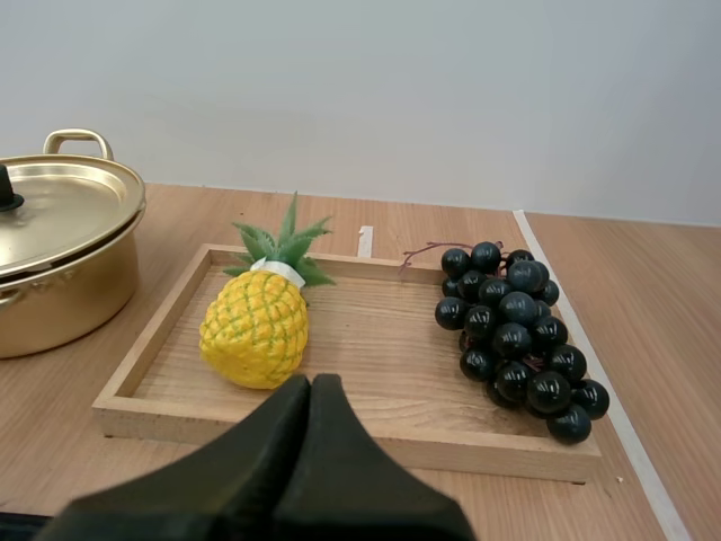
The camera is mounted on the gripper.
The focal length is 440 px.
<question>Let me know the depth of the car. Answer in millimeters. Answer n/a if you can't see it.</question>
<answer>n/a</answer>
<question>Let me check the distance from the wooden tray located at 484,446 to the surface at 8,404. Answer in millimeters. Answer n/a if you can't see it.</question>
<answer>267</answer>
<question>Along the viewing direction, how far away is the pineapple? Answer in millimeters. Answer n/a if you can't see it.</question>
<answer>224</answer>
